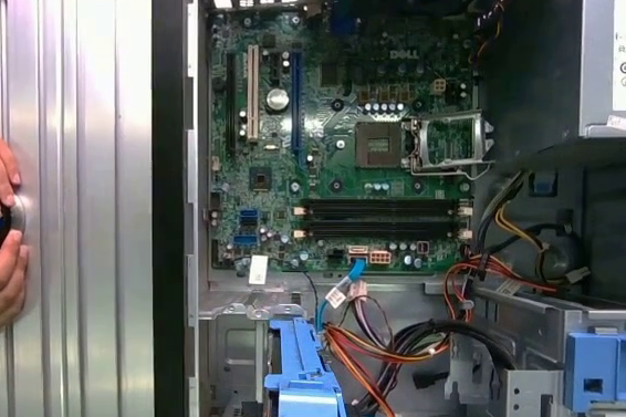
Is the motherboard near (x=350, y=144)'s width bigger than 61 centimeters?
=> Nope
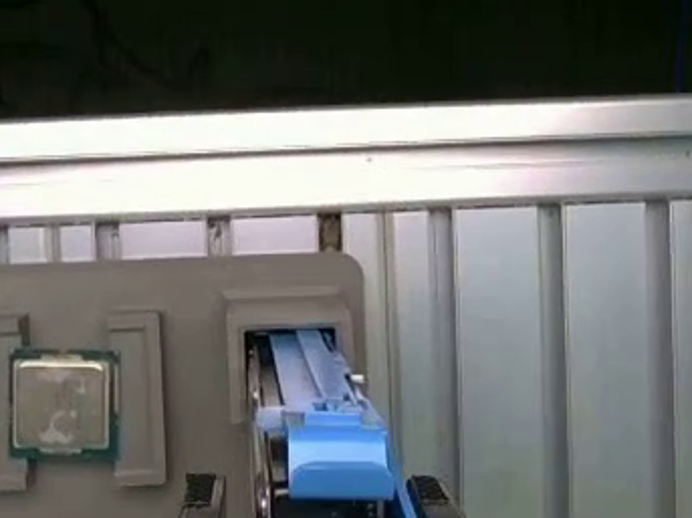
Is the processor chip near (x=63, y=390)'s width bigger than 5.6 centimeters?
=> Nope
